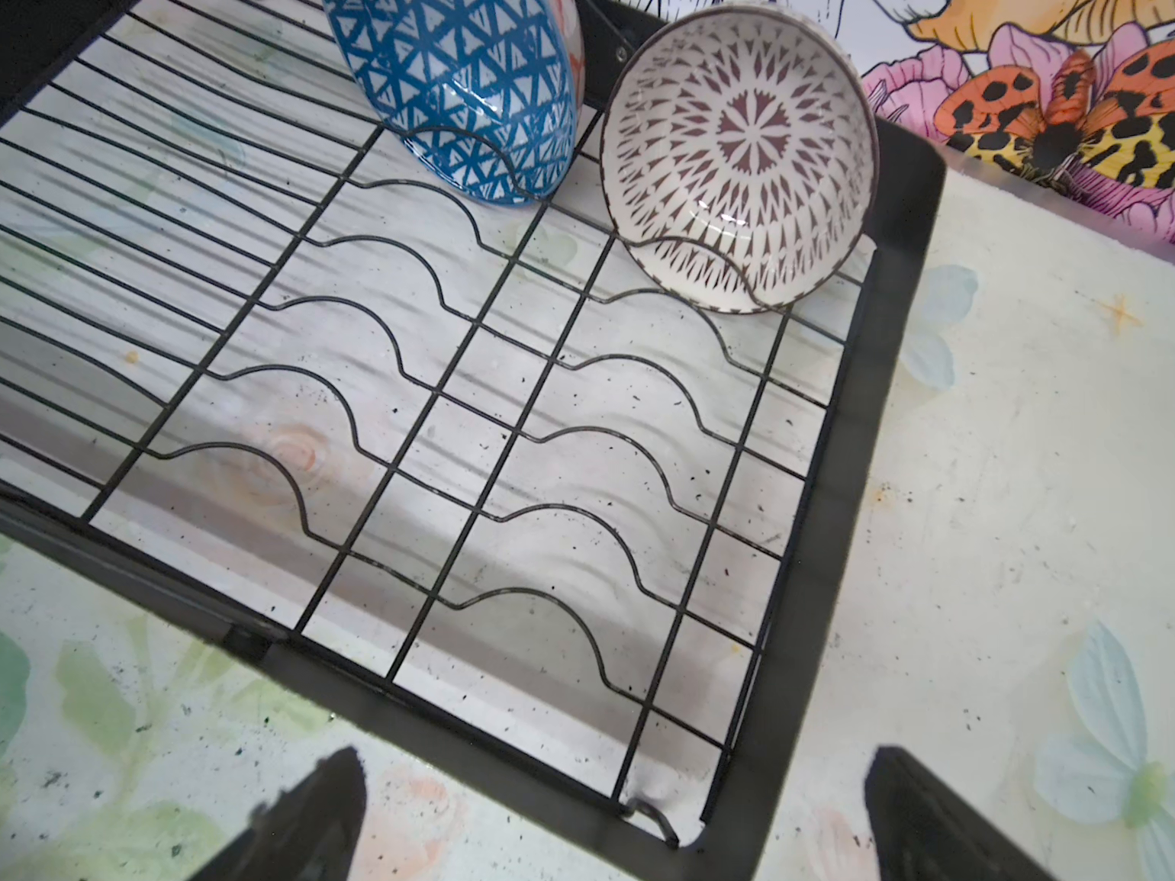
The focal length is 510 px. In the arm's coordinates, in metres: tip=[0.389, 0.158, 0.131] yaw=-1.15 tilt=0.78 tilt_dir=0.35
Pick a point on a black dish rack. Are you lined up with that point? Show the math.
Black dish rack: at (19, 65)
Going straight down, the gripper lands at: (591, 715)
Error right in the picture ≈ -0.264 m
Error up in the picture ≈ 0.265 m
Picture right, in the arm's axes = (cos(yaw), sin(yaw)) = (cos(-1.15), sin(-1.15)) = (0.408, -0.913)
Picture up, in the arm's axes = (-sin(yaw), cos(yaw)) = (0.913, 0.408)
Move = error right × picture right + error up × picture up = -0.264 × (0.408, -0.913) + 0.265 × (0.913, 0.408) = (0.134, 0.349) m
New position = tip + move = (0.389, 0.158) + (0.134, 0.349) = (0.523, 0.507) m
Length of the move = √(0.134² + 0.349²) = 0.374 m
Lined up (within 0.02 m)? 0.374 ≥ 0.02, so no
